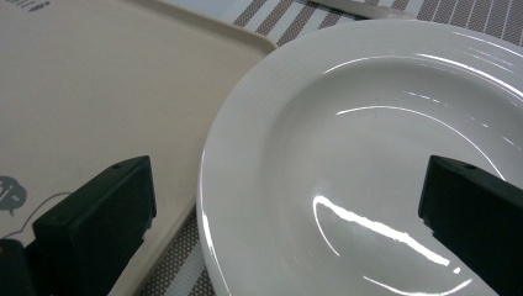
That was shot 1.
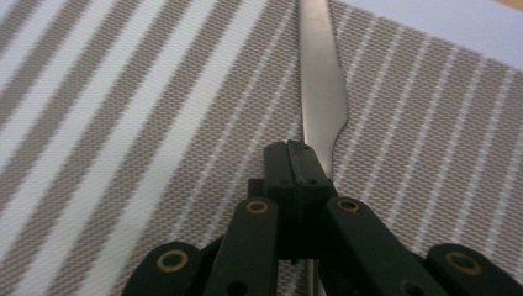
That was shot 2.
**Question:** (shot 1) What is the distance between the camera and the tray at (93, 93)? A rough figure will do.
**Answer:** 199 millimetres

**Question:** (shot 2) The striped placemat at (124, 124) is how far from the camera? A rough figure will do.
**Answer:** 118 millimetres

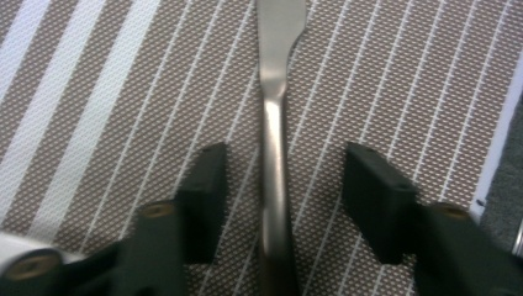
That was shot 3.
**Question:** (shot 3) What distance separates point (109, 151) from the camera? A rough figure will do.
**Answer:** 111 millimetres

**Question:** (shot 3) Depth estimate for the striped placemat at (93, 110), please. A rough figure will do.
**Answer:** 113 millimetres

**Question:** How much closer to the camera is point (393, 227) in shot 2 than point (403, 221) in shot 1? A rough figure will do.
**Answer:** 34 millimetres

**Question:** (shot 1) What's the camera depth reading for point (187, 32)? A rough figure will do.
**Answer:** 226 millimetres

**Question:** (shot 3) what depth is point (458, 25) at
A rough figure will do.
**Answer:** 116 millimetres

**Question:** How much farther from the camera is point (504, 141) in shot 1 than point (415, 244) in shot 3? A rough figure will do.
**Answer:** 85 millimetres

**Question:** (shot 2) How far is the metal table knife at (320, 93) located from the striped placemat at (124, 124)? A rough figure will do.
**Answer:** 87 millimetres

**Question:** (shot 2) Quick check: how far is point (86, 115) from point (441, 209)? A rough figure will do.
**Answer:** 158 millimetres

